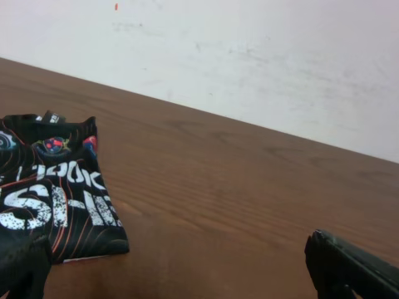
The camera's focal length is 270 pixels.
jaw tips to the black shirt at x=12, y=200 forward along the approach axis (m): 0.129
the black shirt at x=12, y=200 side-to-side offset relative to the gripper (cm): left by 15.3
